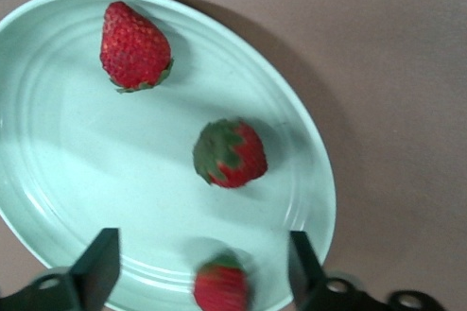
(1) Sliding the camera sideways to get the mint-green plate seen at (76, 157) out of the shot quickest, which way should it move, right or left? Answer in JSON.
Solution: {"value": "right"}
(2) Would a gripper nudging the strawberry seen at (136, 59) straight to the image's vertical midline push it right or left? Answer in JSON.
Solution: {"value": "right"}
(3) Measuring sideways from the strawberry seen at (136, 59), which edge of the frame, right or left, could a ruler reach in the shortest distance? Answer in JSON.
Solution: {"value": "left"}
